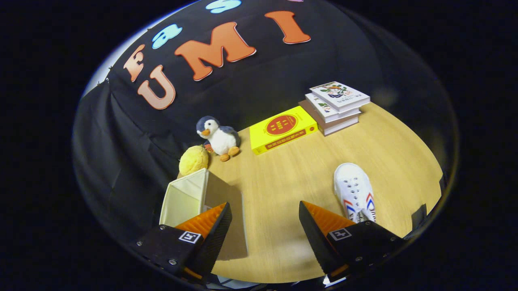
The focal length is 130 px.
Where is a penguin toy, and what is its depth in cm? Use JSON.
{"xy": [217, 137], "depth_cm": 52.8}
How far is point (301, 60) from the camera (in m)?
0.51
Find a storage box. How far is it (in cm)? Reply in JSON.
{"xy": [190, 198], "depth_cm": 38.6}
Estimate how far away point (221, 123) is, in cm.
79.7
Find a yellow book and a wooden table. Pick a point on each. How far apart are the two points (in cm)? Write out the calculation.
Yellow book: pixel (282, 130), depth ≈ 49.8 cm
Wooden table: pixel (291, 181), depth ≈ 36.8 cm
Difference in the image plane ≈ 19.2 cm
Depth difference = 49.8 - 36.8 = 13.0 cm
Straight-line distance = sqrt(difference in the image plane^2 + depth difference^2) = sqrt(19.2^2 + 13.0^2) = 23.2 cm
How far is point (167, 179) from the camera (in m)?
0.87
